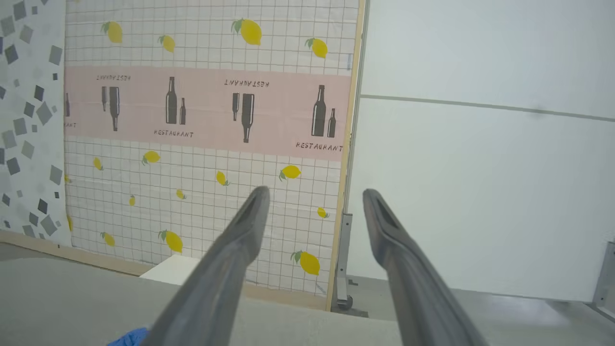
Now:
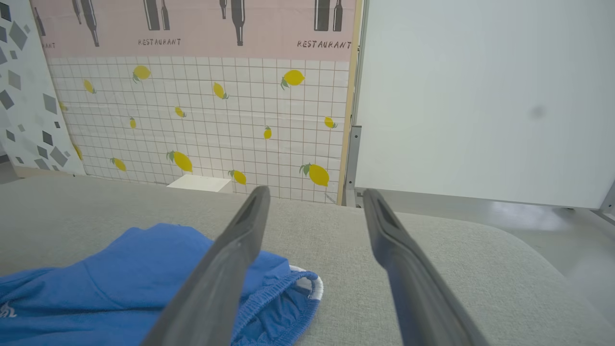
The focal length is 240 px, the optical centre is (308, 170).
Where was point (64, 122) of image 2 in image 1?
[64, 193]
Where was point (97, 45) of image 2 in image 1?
[115, 129]
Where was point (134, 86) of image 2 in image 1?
[141, 168]
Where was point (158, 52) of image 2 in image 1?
[171, 141]
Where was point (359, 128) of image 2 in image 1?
[350, 216]
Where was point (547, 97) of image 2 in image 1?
[519, 197]
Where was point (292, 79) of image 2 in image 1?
[289, 172]
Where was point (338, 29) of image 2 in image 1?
[332, 135]
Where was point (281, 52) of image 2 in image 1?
[281, 150]
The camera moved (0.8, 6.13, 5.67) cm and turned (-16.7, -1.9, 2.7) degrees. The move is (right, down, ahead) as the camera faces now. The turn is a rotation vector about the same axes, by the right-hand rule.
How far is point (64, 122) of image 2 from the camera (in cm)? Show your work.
In image 1: (64, 193)
Lens distortion: too large to triangulate
Depth by eye ≈ 102.5 cm
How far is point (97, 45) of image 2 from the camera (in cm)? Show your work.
In image 1: (115, 129)
Lens distortion: too large to triangulate
Depth by eye ≈ 86.2 cm
